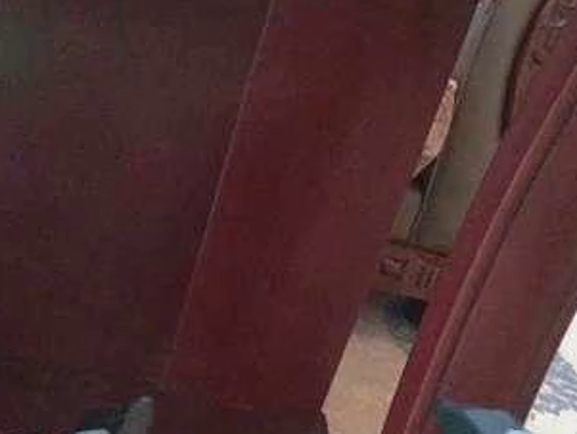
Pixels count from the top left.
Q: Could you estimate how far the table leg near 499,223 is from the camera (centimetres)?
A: roughly 39.1cm
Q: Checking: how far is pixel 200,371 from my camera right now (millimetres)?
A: roughly 820mm
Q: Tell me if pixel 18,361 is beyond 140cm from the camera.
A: nope
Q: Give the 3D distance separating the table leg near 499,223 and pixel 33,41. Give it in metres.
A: roughly 0.485m
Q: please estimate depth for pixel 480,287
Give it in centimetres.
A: roughly 40.2cm
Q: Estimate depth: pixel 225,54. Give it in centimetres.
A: roughly 71.2cm
